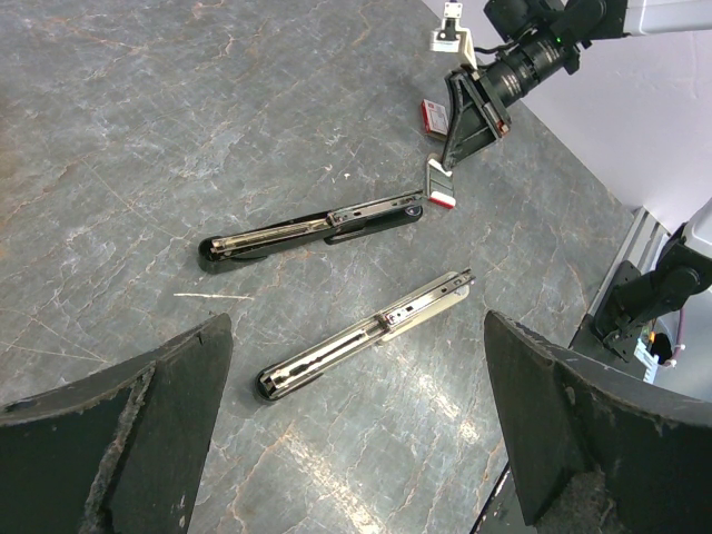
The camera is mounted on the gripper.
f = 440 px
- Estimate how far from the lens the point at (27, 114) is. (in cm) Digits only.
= 39.5
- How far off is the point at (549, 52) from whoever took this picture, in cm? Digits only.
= 52.7
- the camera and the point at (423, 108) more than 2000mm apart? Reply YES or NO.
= NO.
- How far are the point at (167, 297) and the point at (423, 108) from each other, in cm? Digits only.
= 48.1
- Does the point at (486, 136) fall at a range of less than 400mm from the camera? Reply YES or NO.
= NO.
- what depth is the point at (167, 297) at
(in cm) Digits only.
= 37.3
